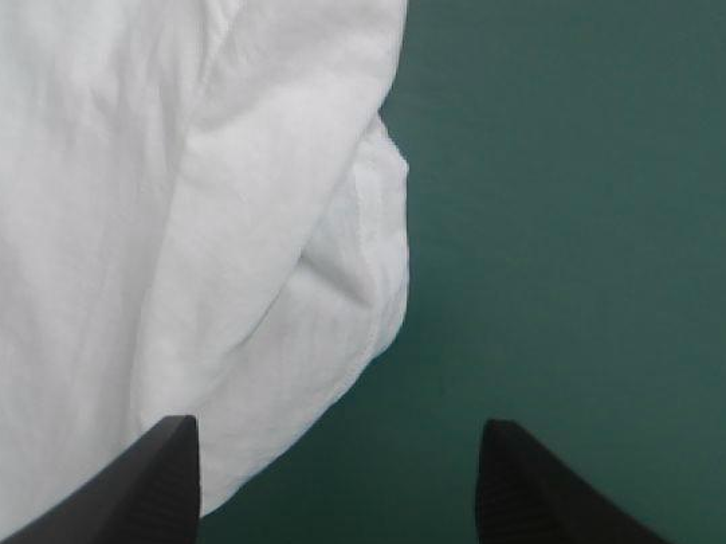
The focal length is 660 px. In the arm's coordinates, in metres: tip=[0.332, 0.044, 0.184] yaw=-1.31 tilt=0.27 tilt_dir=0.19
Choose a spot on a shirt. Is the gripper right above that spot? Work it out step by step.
Shirt: pixel (67, 200)
Spot straight below the gripper: (331, 374)
Gap right in the image ≈ -0.085 m
Gap up in the image ≈ 0.052 m
Image right, in the arm's axes = (cos(yaw), sin(yaw)) = (cos(-1.31), sin(-1.31)) = (0.258, -0.966)
Image up, in the arm's axes = (-sin(yaw), cos(yaw)) = (0.966, 0.258)
Move = gap right × image right + gap up × image up = -0.085 × (0.258, -0.966) + 0.052 × (0.966, 0.258) = (0.028, 0.096) m
New position = tip + move = (0.332, 0.044) + (0.028, 0.096) = (0.360, 0.140) m
Length of the move = √(0.028² + 0.096²) = 0.100 m
Lined up (within 0.02 m)? 0.100 ≥ 0.02, so no
